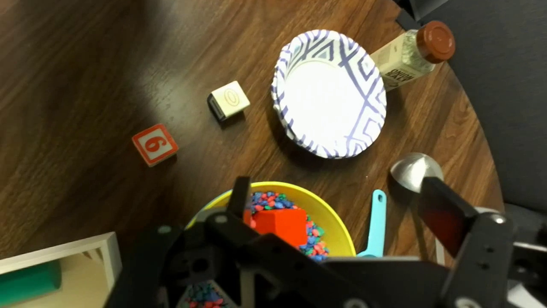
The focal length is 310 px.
Should I tell a person facing the camera to turn to their left from the red-edged cube near (x=154, y=143) to find the orange block near (x=282, y=223)?

yes

If I'm setting the red-edged cube near (x=154, y=143) down, will it need less room than the white patterned plate near (x=327, y=84)?

yes

Would someone be mistaken to describe the white patterned plate near (x=327, y=84) as smaller than the red-edged cube near (x=154, y=143)?

yes

If the orange block near (x=282, y=223) were nudged slightly to the left from the camera's view, would the orange block near (x=282, y=223) and the red-edged cube near (x=154, y=143) end up closer together or further apart?

closer together

If you pan a magnifier downward starting at the photo's top edge, which of the red-edged cube near (x=154, y=143) or the orange block near (x=282, y=223) does it pass over first?

the red-edged cube

